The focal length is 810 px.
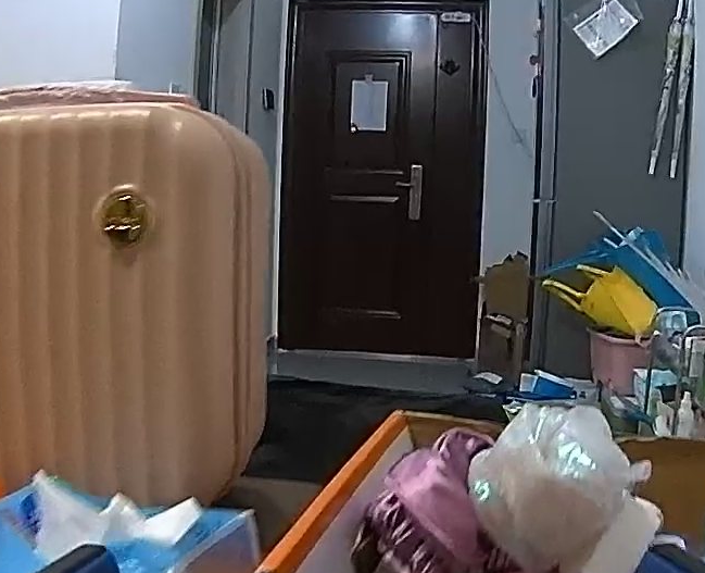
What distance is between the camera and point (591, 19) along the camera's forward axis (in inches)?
109.58

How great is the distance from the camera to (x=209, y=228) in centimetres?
40.0

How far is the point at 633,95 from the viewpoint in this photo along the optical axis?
279.2cm

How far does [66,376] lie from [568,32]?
275.8 cm

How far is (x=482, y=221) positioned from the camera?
461.3 centimetres

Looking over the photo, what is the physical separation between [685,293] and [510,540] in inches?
82.31

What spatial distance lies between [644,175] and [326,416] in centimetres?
202.0

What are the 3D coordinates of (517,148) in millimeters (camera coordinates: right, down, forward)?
(933, -794, 4538)

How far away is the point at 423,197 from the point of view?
464.4cm

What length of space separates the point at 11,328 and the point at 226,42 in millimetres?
3784

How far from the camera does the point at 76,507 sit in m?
0.304

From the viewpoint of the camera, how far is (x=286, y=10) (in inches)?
183.09

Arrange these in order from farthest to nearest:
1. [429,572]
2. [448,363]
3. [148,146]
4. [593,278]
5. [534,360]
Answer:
1. [448,363]
2. [534,360]
3. [593,278]
4. [148,146]
5. [429,572]

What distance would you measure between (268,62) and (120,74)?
1.841 m

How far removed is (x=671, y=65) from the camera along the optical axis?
8.997 ft

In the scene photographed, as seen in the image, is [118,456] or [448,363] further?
[448,363]

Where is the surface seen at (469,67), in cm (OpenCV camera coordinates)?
(66.2, -125.9, 452.9)

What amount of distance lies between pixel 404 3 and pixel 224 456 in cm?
445.6

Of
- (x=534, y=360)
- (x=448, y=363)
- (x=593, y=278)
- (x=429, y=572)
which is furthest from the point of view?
(x=448, y=363)

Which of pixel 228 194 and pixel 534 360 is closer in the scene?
pixel 228 194

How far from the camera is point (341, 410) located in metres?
1.236

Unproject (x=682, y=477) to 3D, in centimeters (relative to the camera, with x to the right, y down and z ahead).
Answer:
(18.1, 10.3, 41.2)

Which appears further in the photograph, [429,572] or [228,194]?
[228,194]
